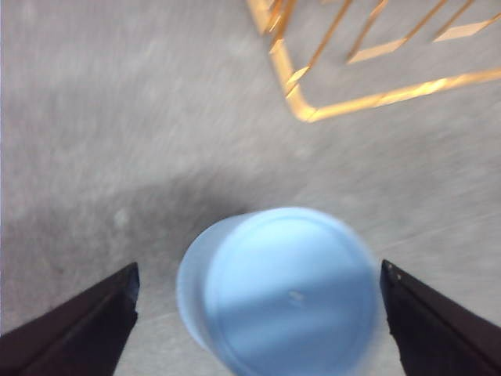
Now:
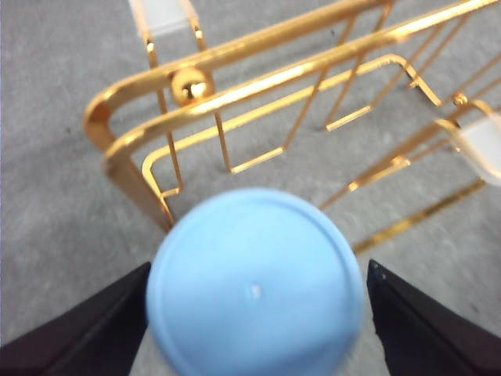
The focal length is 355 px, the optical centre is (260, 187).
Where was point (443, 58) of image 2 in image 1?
out of view
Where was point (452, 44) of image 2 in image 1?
out of view
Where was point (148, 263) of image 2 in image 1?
on the gripper
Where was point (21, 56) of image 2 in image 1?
out of view
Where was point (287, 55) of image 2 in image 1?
out of view
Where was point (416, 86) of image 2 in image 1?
out of view
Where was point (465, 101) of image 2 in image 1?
out of view
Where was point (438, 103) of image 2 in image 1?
out of view
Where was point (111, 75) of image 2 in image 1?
out of view
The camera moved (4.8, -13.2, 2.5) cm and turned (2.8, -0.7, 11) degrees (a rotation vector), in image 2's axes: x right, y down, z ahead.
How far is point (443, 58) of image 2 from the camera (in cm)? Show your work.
In image 1: out of view, so can't triangulate
Depth by eye ~ 30.9 cm
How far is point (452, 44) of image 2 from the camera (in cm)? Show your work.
In image 1: out of view, so can't triangulate
Depth by eye ~ 31.5 cm
